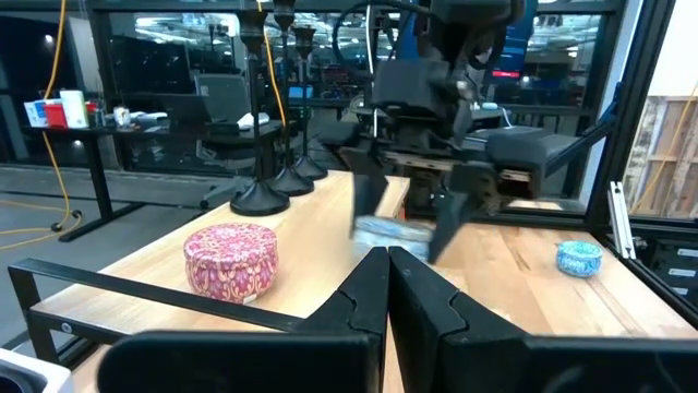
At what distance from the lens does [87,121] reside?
210.3 centimetres

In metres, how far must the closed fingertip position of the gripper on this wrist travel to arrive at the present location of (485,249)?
0.60

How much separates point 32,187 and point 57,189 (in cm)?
27.3

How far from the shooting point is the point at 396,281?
86 mm

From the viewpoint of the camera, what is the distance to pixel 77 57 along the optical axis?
3269 millimetres

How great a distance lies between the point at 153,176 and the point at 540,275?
385.8cm

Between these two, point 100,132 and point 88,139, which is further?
point 88,139

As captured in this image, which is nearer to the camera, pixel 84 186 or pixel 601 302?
pixel 601 302

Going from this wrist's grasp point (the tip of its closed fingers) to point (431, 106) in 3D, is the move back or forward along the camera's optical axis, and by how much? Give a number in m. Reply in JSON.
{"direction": "forward", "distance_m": 0.157}

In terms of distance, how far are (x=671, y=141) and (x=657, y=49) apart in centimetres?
316.2

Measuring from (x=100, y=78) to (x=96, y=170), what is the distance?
1.38m

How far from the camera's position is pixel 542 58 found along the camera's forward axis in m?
3.33

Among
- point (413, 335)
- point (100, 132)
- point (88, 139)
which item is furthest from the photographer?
point (88, 139)

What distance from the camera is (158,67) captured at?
3.40 metres

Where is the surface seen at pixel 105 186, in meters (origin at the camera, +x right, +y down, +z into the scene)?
(-1.819, -0.105, 2.575)

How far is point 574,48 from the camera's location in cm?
327.6

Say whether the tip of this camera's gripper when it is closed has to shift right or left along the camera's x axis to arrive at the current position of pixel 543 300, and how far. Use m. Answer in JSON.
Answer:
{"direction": "right", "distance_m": 0.266}

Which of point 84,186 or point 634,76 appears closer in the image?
point 634,76

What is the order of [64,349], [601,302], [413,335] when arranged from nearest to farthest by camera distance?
[413,335], [64,349], [601,302]

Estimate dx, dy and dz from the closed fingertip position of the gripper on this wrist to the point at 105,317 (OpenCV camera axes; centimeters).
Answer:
(-16.8, 5.5, 11.3)

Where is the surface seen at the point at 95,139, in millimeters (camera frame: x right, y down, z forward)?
(-1743, -415, 2371)

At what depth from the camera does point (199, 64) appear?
11.214 feet

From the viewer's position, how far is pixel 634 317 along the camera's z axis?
474mm

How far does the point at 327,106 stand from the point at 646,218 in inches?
120.59

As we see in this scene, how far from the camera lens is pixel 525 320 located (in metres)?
0.46

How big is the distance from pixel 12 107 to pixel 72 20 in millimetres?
1080

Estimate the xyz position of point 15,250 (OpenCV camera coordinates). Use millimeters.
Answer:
(-2102, 313, 2184)
